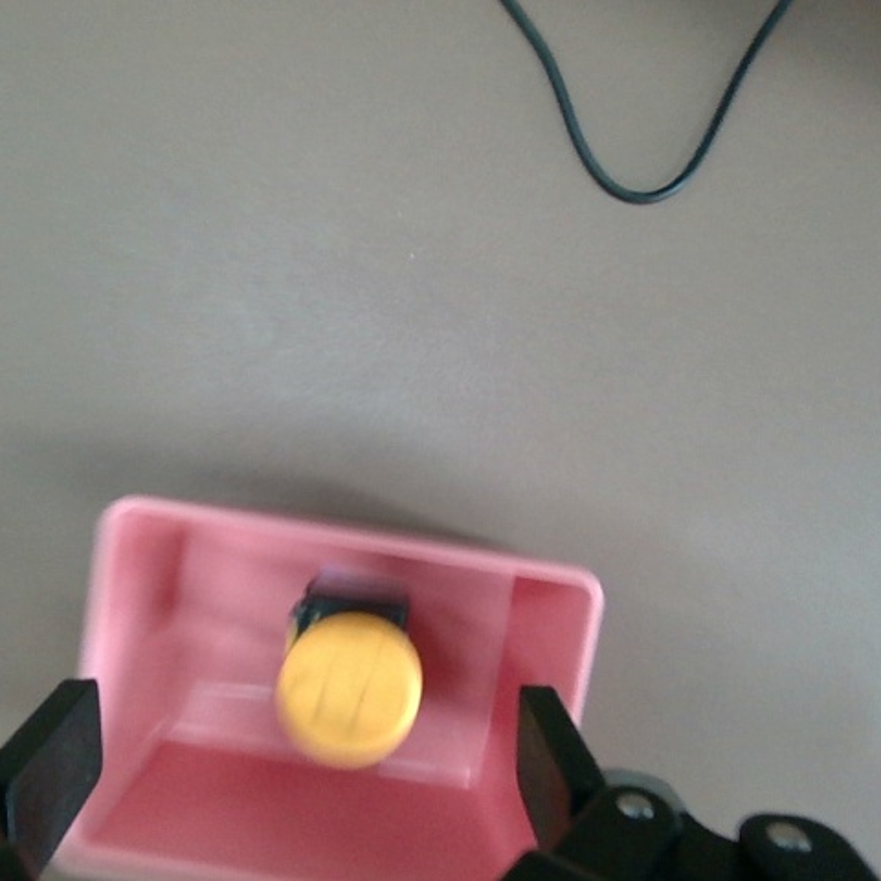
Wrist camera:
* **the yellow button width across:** 3.9 centimetres
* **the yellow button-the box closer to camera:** the yellow button
